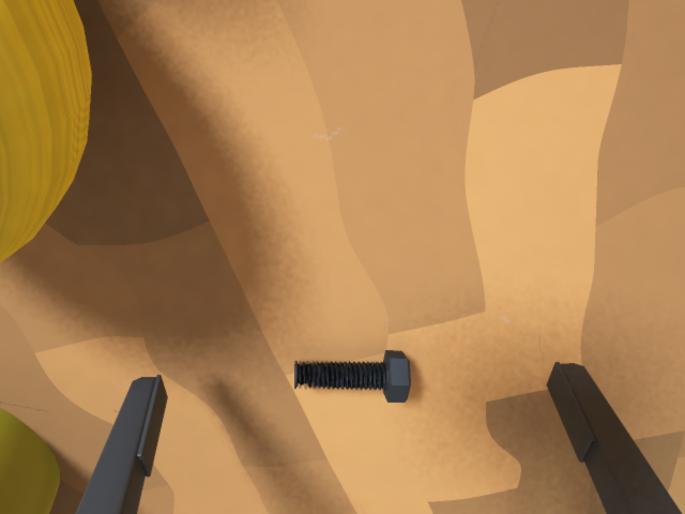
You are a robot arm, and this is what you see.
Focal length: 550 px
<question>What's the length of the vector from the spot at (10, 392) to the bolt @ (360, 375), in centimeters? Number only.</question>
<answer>10.3</answer>
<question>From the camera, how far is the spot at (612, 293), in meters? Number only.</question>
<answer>0.149</answer>
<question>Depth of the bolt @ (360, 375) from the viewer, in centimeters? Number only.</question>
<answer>14.9</answer>
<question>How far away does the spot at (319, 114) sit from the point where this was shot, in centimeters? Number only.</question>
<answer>11.2</answer>
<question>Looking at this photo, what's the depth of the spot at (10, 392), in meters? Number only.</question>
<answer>0.157</answer>
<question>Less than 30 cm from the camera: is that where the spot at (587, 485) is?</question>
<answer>yes</answer>
